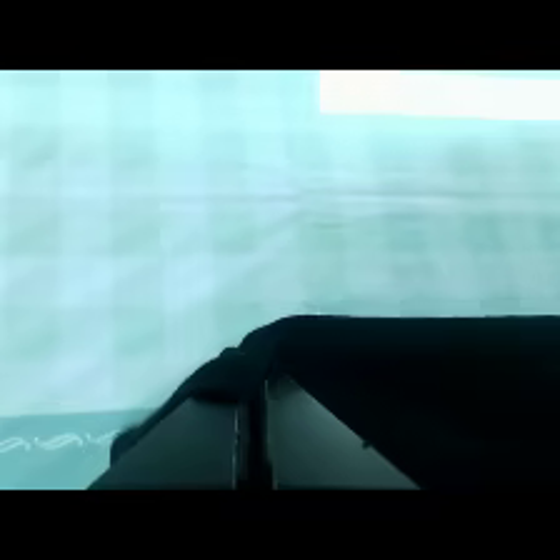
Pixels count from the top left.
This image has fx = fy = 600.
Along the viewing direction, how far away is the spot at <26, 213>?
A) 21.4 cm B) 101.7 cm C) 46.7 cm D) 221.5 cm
C
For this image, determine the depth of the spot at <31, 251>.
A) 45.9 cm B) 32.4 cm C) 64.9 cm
A
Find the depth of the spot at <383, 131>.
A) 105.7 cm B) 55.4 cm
B
